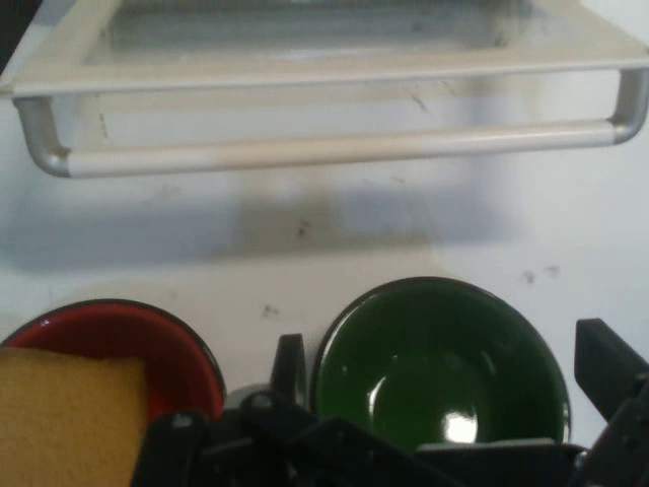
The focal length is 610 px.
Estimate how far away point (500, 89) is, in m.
0.549
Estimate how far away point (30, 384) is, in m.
0.337
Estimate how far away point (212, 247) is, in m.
0.472
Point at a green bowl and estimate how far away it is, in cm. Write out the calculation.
Location: (441, 359)
Opposite edges: (314, 370), (552, 355)
Size in the image = √((552 - 314)² + (370 - 355)²) = 238 px
True size ≈ 15.3 cm
Distance from the camera = focal length × true size / size in the image = 610 × 15.3 / 238 = 39.2 cm
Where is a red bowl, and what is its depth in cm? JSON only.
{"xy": [151, 340], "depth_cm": 39.0}
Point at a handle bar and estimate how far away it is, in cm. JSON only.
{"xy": [326, 151], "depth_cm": 36.7}
